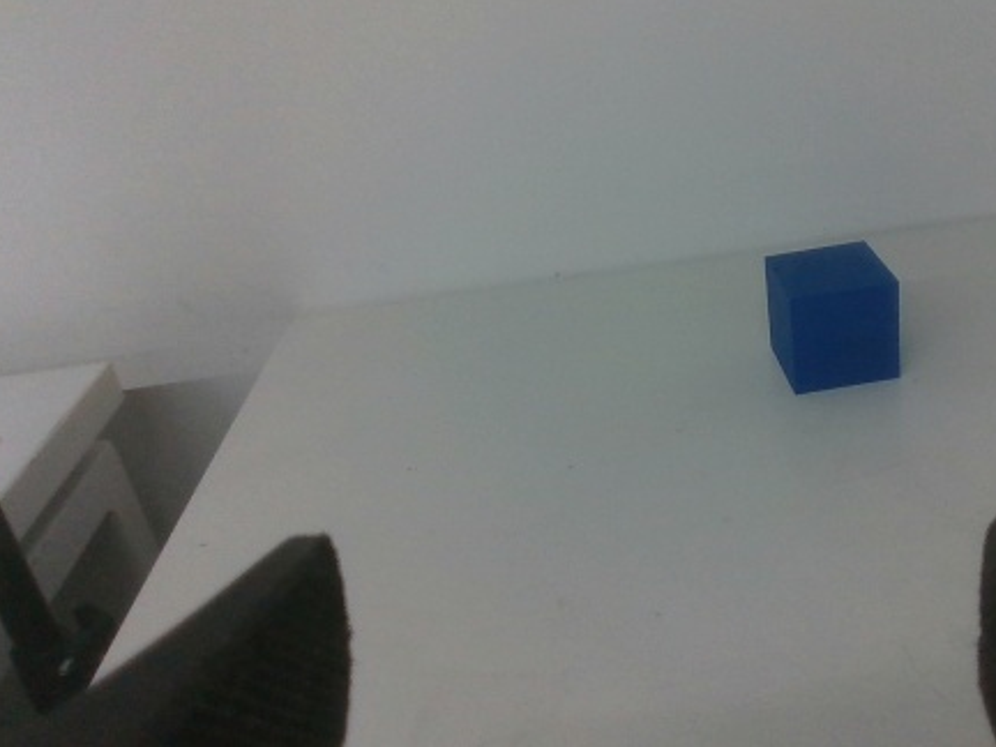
How much lateral travel brings the tool tip in line with the blue cube seen at (831, 284), in mm?

84 millimeters right

What is the depth value of the blue cube seen at (831, 284), in mm?

472 millimeters

